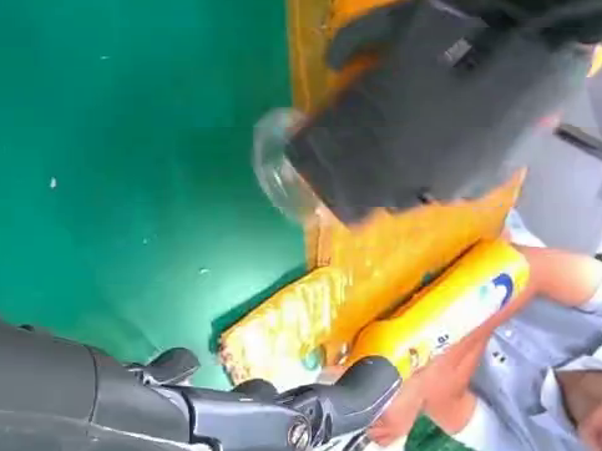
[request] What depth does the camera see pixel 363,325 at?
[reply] 616 mm
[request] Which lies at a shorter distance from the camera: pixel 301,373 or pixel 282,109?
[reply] pixel 282,109
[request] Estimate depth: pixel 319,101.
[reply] 368 mm
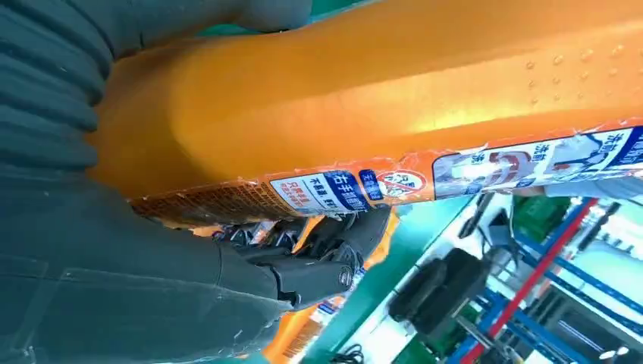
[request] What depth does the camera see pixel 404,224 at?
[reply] 613 mm
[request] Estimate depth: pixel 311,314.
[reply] 429 mm
